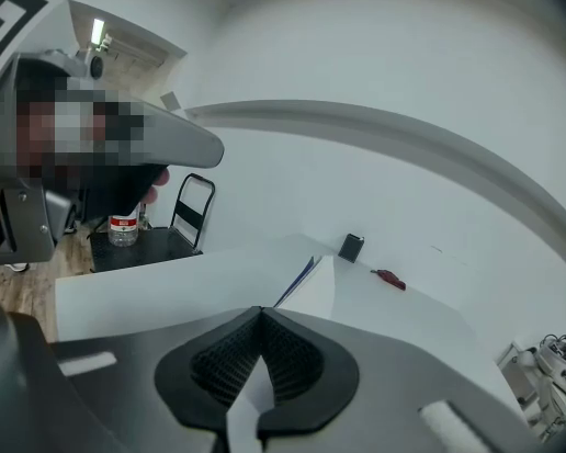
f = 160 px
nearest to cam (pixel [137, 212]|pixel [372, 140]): pixel [372, 140]
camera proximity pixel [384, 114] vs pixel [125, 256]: pixel [384, 114]
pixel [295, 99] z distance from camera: 64.8 cm
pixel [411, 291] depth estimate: 57.3 cm
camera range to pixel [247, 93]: 76.2 cm
